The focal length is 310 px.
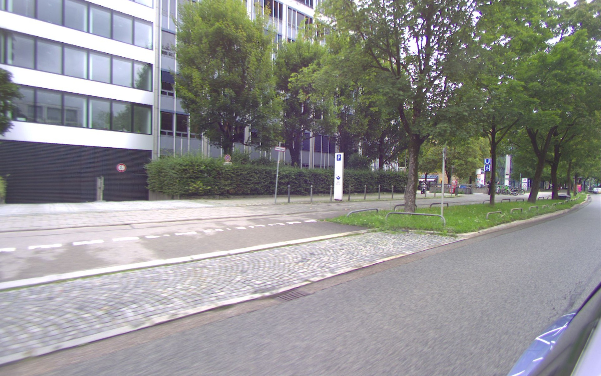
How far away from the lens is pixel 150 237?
7.13m

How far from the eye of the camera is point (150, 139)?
2425 cm

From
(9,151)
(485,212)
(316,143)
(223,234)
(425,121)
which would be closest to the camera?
(223,234)

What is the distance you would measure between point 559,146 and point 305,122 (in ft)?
77.6

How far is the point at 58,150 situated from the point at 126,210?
14.6 m

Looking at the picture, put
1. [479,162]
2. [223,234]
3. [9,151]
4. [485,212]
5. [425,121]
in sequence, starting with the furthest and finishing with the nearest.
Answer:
1. [479,162]
2. [9,151]
3. [485,212]
4. [425,121]
5. [223,234]

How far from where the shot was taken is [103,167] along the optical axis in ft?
73.4

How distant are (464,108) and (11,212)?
49.2 ft

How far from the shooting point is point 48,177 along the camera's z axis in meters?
20.4

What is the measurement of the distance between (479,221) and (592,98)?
16.4 metres

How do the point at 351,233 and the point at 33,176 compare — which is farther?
the point at 33,176

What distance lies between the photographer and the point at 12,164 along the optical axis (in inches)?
758

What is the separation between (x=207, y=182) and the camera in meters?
18.1

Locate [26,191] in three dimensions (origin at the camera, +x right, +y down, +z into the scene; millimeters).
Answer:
(-17183, 466, 19749)

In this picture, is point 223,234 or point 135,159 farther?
point 135,159

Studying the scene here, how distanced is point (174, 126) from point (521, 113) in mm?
23359

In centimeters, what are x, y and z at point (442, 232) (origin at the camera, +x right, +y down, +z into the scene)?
(441, 140, 941)

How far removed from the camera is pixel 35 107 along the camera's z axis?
24133 millimetres

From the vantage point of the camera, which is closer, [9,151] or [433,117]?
[433,117]

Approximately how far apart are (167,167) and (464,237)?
16.6 meters

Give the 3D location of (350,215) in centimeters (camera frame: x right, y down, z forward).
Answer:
(193, 105, 1110)

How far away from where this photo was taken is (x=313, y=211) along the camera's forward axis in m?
12.6

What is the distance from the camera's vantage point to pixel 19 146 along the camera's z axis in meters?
19.5
